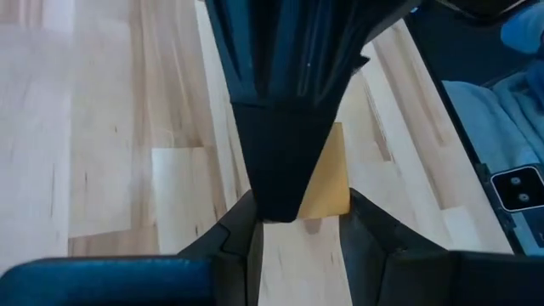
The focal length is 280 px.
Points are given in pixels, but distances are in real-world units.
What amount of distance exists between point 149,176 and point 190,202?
3.1 cm

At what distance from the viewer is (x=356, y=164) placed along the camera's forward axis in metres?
0.253

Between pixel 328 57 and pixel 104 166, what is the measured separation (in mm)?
155

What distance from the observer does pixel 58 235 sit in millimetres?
142

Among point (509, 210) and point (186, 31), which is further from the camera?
point (509, 210)

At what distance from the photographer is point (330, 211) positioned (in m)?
0.092

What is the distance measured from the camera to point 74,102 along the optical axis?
170 millimetres

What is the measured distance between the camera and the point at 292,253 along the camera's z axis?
19.4cm

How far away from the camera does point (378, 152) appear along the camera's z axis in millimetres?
273

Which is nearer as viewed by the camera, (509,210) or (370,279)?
(370,279)

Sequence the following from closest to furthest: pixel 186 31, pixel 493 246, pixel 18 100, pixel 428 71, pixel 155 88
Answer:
pixel 18 100 < pixel 155 88 < pixel 186 31 < pixel 493 246 < pixel 428 71

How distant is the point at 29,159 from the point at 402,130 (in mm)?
318

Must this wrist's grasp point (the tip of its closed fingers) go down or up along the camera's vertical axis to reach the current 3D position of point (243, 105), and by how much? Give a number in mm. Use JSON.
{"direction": "up", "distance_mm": 32}

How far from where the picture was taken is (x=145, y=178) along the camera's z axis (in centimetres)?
17.1

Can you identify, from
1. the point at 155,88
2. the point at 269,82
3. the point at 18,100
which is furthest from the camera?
the point at 155,88

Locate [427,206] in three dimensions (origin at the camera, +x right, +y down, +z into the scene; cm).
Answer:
(15.3, 5.1, 27.3)

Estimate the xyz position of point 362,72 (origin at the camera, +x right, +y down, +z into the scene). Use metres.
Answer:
(0.101, -0.094, 0.312)

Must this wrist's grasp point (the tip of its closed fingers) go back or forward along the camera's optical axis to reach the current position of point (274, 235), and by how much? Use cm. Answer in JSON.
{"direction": "forward", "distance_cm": 8.4}

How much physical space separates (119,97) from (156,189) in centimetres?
6.9

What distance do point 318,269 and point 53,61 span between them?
225 mm

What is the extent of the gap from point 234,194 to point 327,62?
14.3cm

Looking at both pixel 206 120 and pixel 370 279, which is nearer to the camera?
pixel 370 279

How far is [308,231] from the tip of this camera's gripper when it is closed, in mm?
105

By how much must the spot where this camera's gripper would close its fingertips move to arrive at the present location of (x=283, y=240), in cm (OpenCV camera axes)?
(-0.3, 4.1, 8.6)

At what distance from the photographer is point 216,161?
0.196 meters

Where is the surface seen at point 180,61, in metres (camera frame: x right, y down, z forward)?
(-0.073, -0.073, 0.215)

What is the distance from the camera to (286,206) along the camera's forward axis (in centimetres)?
8.4
